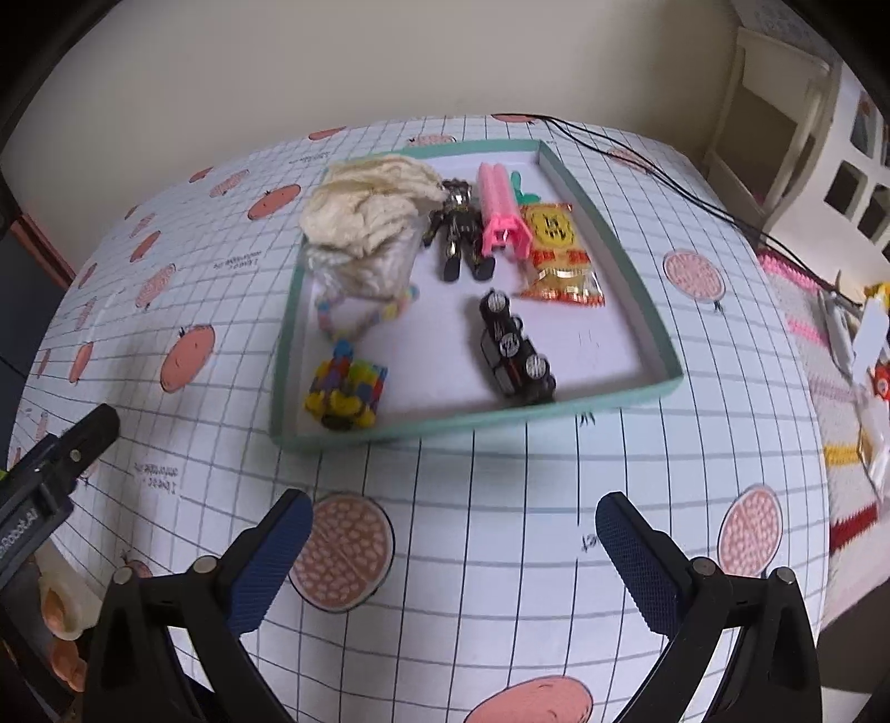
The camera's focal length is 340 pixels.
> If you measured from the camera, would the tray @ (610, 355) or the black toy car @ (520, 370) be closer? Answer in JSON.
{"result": "black toy car"}
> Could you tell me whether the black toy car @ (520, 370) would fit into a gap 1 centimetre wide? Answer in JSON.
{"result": false}
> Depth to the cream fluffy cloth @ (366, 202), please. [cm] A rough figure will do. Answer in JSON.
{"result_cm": 19}
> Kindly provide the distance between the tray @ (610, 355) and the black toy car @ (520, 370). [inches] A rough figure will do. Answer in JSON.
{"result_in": 3}
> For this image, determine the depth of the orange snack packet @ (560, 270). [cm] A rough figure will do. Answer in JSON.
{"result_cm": 20}
